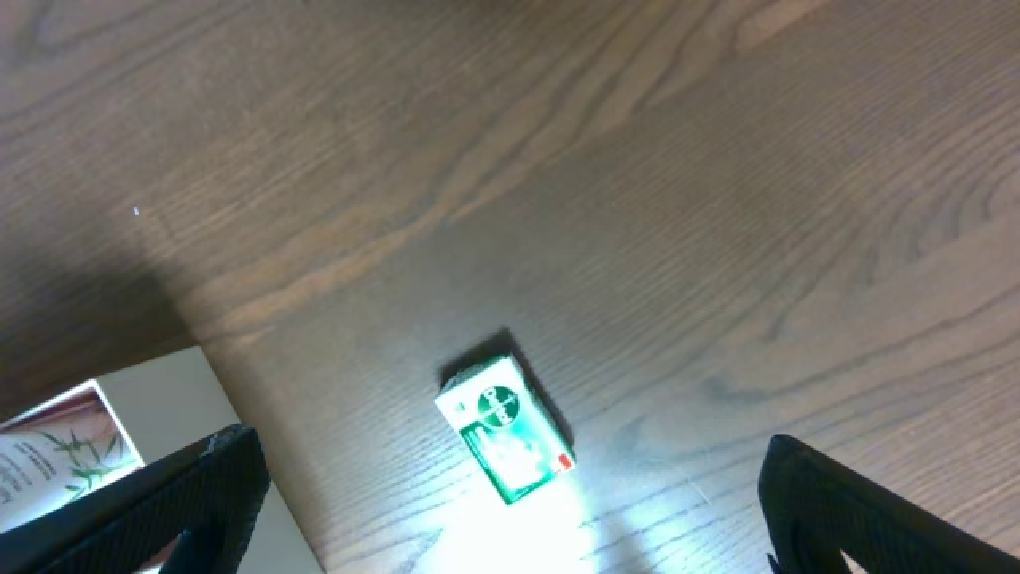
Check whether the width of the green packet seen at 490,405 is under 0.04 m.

No.

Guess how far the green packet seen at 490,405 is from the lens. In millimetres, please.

Roughly 327 mm from the viewpoint.

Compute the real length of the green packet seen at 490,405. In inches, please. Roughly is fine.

That's around 3 in.

